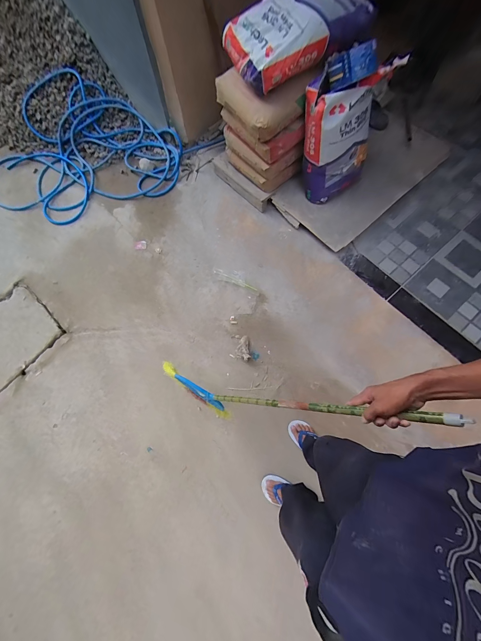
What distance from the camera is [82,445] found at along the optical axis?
4.212 ft

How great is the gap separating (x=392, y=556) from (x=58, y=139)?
2.669 meters

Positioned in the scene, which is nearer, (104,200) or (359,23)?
(359,23)

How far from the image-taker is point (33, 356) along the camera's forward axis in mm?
1441

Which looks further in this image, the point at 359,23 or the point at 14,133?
the point at 14,133

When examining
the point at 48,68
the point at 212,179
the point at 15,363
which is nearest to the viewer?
the point at 15,363

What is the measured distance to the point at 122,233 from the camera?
170.4 cm

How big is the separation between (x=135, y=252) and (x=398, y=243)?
59.16 inches

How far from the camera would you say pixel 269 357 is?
136.2 centimetres

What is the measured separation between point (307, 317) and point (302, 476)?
73.5 centimetres

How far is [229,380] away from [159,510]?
63.0 cm

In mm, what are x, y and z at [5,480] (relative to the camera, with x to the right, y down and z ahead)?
(-1101, 746, 1258)

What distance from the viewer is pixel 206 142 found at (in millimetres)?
1777

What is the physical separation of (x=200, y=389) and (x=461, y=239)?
1493mm

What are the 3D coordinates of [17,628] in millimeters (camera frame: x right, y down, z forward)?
(-859, 1188, 1035)

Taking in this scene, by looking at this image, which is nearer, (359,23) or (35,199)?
(359,23)

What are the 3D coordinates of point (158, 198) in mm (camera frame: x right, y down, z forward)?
(-540, -804, 1770)

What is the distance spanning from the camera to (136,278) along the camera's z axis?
5.255 feet

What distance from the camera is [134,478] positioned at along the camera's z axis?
3.959ft

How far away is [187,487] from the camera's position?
3.929 feet

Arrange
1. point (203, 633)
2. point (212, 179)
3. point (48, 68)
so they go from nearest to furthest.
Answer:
point (203, 633)
point (212, 179)
point (48, 68)

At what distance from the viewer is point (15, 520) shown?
3.933 ft

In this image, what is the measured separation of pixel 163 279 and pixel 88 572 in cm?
136.6
